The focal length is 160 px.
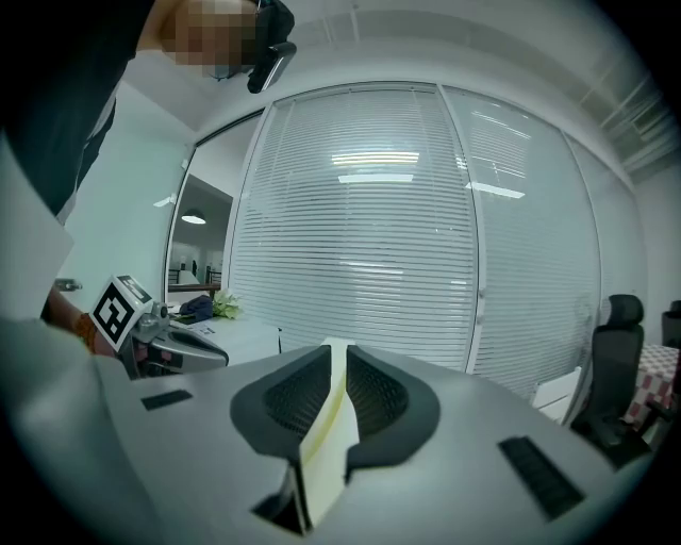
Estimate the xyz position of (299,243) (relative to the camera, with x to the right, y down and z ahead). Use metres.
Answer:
(-0.173, -0.106, 0.645)

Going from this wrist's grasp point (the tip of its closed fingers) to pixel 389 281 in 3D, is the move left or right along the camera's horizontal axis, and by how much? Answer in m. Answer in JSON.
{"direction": "right", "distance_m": 0.180}

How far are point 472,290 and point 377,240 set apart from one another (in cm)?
40.1

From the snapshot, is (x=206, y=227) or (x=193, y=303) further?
(x=206, y=227)

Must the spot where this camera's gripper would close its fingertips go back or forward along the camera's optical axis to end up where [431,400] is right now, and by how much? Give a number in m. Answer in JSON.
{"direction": "back", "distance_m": 0.063}

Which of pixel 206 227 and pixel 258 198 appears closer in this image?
pixel 258 198

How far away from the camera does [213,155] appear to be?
1330 millimetres

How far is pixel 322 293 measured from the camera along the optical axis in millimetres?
606

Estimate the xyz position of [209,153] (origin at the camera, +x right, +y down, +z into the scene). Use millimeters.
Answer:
(-1501, -1306, 1275)

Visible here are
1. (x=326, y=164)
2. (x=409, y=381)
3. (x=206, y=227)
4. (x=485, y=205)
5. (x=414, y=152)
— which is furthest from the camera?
(x=206, y=227)

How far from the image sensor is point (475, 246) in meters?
0.488

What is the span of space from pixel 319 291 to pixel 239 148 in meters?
2.352

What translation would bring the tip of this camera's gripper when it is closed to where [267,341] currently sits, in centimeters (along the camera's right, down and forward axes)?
(-21.4, 16.4, 32.6)

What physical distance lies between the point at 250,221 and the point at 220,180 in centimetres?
148.5

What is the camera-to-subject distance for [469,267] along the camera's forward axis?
49.4cm

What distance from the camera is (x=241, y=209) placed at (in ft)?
2.347

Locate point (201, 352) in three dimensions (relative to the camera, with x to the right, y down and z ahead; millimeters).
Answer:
(-175, 106, 150)

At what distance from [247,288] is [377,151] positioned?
2.793 feet

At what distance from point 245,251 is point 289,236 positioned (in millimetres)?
252

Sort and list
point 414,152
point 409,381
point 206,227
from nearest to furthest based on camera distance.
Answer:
point 409,381 < point 414,152 < point 206,227

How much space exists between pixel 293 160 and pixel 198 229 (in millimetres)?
3269

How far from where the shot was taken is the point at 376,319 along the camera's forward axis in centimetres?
55.7

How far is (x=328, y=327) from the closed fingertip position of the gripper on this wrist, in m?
0.512

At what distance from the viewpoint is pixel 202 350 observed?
0.155 meters

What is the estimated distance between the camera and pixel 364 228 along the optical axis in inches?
23.35

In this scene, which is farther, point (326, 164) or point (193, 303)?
point (326, 164)

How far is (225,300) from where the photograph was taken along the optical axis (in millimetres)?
476
